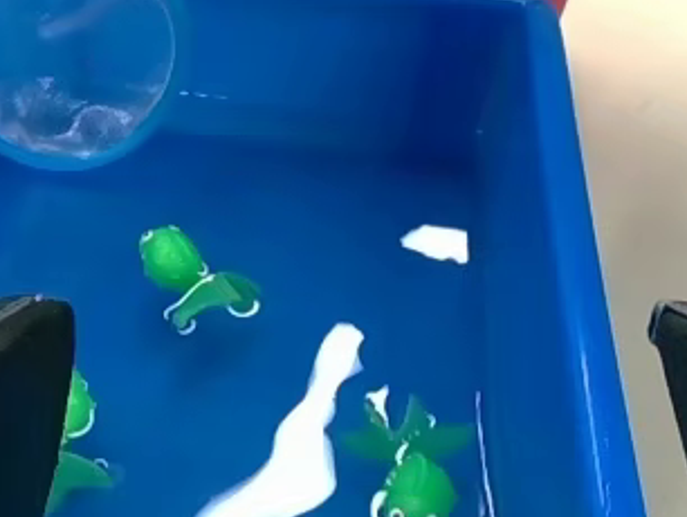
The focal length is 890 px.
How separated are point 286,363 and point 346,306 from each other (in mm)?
28

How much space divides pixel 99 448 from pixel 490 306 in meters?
0.114

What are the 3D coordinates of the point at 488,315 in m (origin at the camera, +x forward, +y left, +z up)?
(0.256, -0.042, -0.017)

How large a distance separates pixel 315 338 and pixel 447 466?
0.053m

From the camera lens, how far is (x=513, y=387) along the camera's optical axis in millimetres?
213

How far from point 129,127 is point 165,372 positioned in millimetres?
73

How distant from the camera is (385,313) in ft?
0.855

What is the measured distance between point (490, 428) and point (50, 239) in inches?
5.64

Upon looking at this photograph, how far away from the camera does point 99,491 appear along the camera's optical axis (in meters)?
0.211

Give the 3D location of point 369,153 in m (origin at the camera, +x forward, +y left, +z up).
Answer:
(0.316, -0.009, 0.037)

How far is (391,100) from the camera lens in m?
0.304

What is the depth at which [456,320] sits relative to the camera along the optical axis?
0.855 feet

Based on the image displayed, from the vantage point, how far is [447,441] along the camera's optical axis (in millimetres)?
228

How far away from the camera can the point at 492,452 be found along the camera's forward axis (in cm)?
22.2

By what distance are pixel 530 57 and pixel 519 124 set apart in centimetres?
2.4

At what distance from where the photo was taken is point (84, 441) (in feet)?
0.724

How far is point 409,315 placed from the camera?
0.855 ft

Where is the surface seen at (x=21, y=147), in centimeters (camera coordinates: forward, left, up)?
(24.7, 9.1, 3.1)
